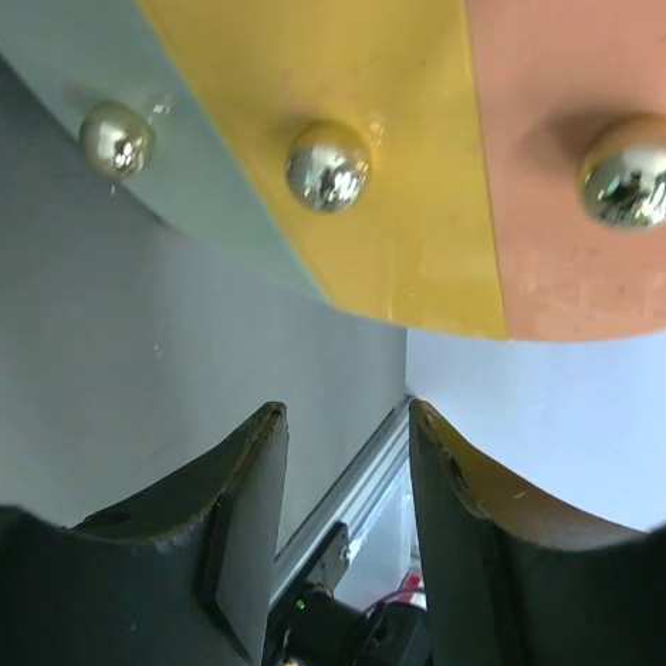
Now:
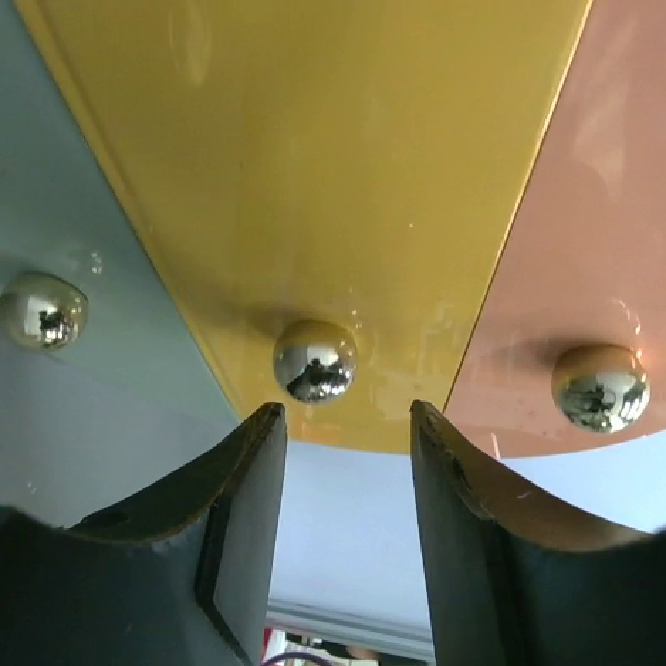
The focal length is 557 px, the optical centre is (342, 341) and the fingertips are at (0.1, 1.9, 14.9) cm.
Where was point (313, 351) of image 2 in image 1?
[318, 152]
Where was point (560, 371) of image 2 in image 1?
[584, 160]
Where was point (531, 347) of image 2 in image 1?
[553, 132]
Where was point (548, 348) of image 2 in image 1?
[573, 131]
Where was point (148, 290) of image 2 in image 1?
[193, 118]
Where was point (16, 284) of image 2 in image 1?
[93, 113]
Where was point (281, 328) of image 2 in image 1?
[295, 135]
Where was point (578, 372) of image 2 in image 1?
[602, 154]
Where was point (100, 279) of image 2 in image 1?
[166, 117]
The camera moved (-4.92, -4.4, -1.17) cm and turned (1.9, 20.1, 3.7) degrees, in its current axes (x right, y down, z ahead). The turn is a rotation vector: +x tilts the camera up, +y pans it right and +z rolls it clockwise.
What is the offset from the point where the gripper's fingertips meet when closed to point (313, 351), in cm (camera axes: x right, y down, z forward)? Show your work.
Match in image 1: (318, 152)
Lens distortion: small
Corrected for the turn = (318, 152) rotated by (-1.9, -20.1, -3.7) degrees = (99, 166)
Shift in x = 99 - 313 = -214 px
Pixels from centre = 99 - 342 = -243 px
Depth = (focal length * move right - pixels from centre * move ahead) / shift = (557 * (-4.92) - (-243) * (-1.17)) / (-214) = (-2740.44 - 284.31) / (-214) = -3024.75 / (-214) = 14.1 cm
Right of the camera = (x - centre x) * depth / focal length = (313 - 342) * 14.1 / 557 = -0.7 cm
Down from the camera = (y - centre y) * depth / focal length = (351 - 341) * 14.1 / 557 = 0.3 cm
From the fingertips = (right, down, depth) - fingertips = (-0.7, 0.3, 14.1) - (0.1, 1.9, 14.9) = (-0.8, -1.6, -0.8) cm
Is that point where the fingertips would close? maybe
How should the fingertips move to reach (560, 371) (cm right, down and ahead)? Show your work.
Match in image 1: (584, 160)
Lens distortion: small
Corrected for the turn = (584, 160) rotated by (-1.9, -20.1, -3.7) degrees = (364, 186)
Shift in x = 364 - 560 = -196 px
Pixels from centre = 364 - 342 = 22 px
Depth = (focal length * move right - pixels from centre * move ahead) / shift = (557 * (-4.92) - 22 * (-1.17)) / (-196) = (-2740.44 - (-25.74)) / (-196) = -2714.7 / (-196) = 13.9 cm
Right of the camera = (x - centre x) * depth / focal length = (560 - 342) * 13.9 / 557 = 5.4 cm
Down from the camera = (y - centre y) * depth / focal length = (371 - 341) * 13.9 / 557 = 0.7 cm
From the fingertips = (right, down, depth) - fingertips = (5.4, 0.7, 13.9) - (0.1, 1.9, 14.9) = (5.3, -1.2, -1.0) cm
Is that point where the fingertips would close? no
